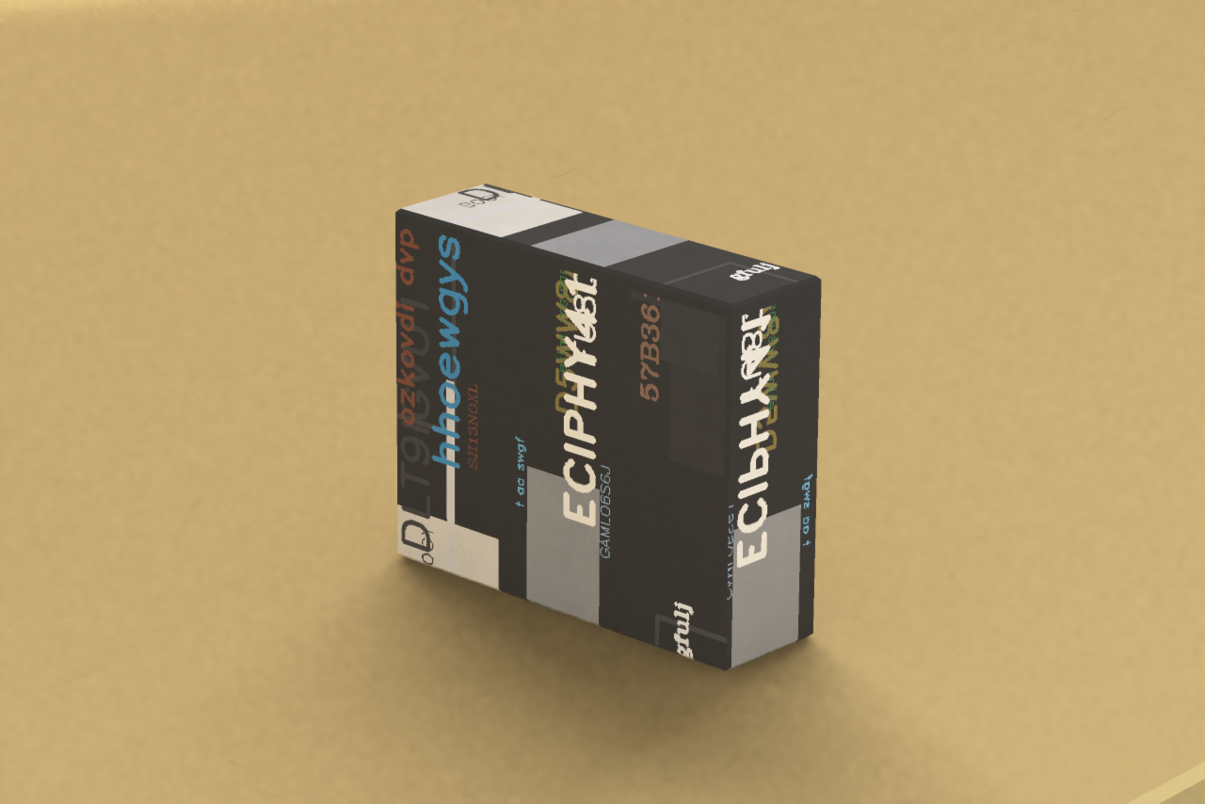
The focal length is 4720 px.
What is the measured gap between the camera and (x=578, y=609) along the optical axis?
0.946 m

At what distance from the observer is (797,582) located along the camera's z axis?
3.058 feet

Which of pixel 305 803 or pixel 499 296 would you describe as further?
pixel 499 296

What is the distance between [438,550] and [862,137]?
34.2 cm

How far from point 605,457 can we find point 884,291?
0.772ft

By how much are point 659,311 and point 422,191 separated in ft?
1.071

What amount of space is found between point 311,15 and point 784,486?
511 mm

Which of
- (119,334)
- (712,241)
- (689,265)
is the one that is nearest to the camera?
(689,265)

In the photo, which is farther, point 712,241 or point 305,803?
point 712,241

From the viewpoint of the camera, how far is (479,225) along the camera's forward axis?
37.19 inches

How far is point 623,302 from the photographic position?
0.917 m

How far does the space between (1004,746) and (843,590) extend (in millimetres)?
84

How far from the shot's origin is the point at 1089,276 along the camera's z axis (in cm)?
116.5

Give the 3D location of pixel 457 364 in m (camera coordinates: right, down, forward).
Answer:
(-0.029, -0.008, 0.954)

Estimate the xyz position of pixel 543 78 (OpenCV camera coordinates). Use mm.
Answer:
(-17, -92, 1336)

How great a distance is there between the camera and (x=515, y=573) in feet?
3.139

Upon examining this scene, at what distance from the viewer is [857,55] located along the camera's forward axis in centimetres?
136.2

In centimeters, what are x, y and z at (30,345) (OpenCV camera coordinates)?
(-13.4, -1.3, 110.8)

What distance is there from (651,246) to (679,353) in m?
0.032

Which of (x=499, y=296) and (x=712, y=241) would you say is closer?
(x=499, y=296)

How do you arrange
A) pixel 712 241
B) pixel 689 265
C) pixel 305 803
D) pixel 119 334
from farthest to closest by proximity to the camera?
1. pixel 712 241
2. pixel 119 334
3. pixel 689 265
4. pixel 305 803

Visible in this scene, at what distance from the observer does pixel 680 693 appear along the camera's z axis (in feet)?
2.993

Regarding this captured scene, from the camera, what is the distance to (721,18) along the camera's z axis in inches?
55.16
